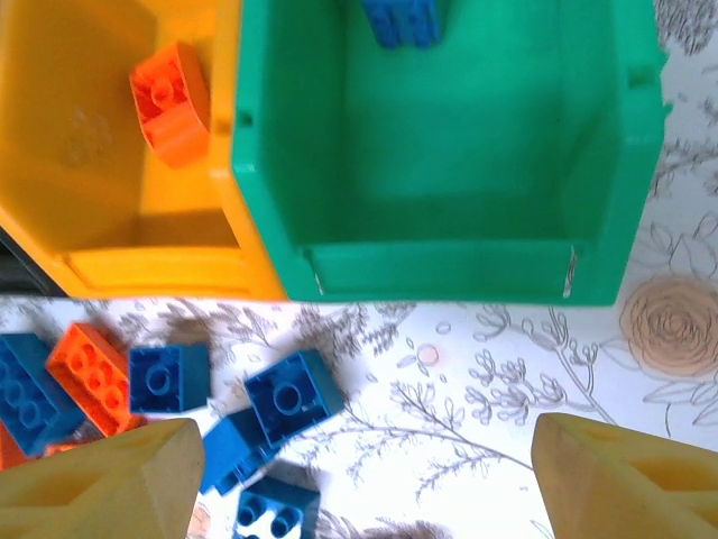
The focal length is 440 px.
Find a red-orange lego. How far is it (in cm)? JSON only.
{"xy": [171, 101], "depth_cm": 22.2}
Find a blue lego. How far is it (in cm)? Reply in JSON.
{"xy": [402, 20], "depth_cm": 19.3}
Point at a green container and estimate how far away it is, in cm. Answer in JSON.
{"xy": [449, 146], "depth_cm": 19.8}
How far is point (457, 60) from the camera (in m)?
0.201
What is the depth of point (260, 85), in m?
0.140
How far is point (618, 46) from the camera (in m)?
0.110
